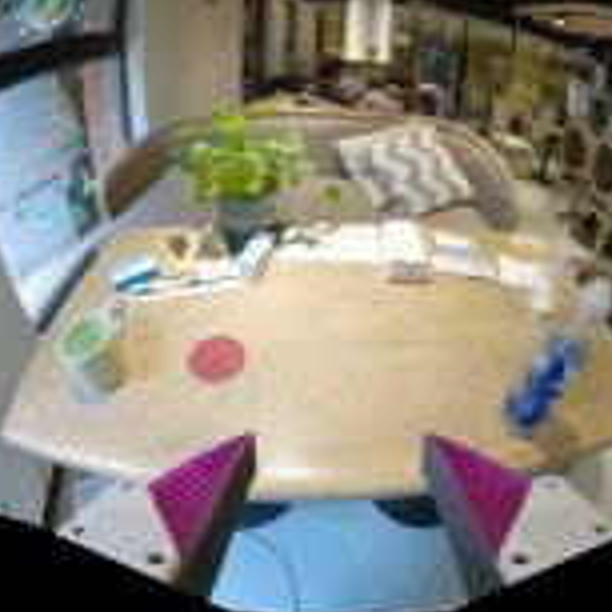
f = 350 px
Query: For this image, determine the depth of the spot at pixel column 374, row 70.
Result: Maybe 409.1 cm.
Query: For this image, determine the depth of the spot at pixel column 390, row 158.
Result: Maybe 137.2 cm.
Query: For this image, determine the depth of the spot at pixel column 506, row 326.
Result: Maybe 55.9 cm.
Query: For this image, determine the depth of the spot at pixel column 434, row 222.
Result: Maybe 130.9 cm.
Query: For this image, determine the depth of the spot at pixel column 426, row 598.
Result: Maybe 68.2 cm.
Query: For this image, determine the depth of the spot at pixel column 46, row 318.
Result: Maybe 115.5 cm.
